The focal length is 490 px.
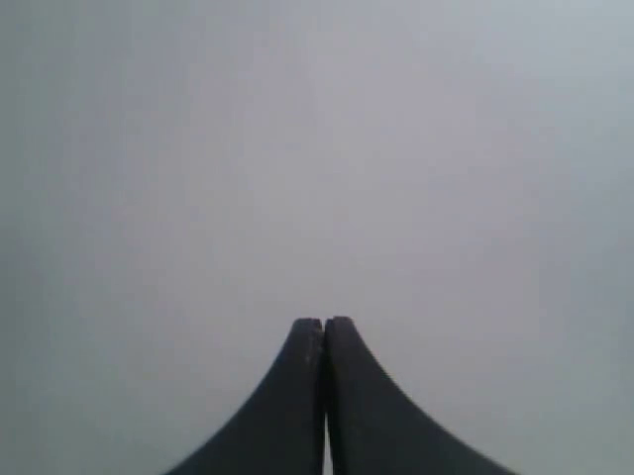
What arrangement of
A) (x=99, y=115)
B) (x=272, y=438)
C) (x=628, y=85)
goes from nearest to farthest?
(x=272, y=438) → (x=628, y=85) → (x=99, y=115)

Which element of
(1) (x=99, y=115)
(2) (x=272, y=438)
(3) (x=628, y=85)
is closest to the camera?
(2) (x=272, y=438)

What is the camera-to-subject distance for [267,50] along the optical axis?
16.10 inches

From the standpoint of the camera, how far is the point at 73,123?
425 mm

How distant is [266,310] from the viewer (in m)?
0.411

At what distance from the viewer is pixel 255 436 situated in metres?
0.070

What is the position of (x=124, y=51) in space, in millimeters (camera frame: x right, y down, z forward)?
(-162, -141, 417)

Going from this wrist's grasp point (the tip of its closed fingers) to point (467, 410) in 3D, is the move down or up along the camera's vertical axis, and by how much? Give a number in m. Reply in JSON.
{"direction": "down", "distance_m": 0.120}

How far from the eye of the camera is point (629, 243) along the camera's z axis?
384 millimetres

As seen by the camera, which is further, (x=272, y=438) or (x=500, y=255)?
(x=500, y=255)

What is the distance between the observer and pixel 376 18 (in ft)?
1.314

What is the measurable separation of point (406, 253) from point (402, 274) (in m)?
0.017

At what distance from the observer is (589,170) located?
0.386 m

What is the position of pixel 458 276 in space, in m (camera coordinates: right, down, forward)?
(0.115, 0.047, 0.395)

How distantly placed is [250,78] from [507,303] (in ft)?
0.916

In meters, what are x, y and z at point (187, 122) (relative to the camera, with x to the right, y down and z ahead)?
(-0.108, -0.082, 0.416)

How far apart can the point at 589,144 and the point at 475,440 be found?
9.86 inches

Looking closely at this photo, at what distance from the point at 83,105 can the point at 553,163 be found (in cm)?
39.3

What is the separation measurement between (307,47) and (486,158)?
0.173 metres

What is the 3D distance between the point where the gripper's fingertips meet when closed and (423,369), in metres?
0.302

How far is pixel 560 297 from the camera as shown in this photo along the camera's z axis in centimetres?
38.8

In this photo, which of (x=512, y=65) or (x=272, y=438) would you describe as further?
(x=512, y=65)

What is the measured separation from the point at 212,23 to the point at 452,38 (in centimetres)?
19.7

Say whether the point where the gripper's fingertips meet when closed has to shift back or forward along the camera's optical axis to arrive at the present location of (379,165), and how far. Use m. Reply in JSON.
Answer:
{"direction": "forward", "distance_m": 0.282}

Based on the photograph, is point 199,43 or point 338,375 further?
point 199,43

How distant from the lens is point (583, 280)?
387 mm

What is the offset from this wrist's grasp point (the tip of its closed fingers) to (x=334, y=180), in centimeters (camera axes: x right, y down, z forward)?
(1.4, -6.5, 28.5)
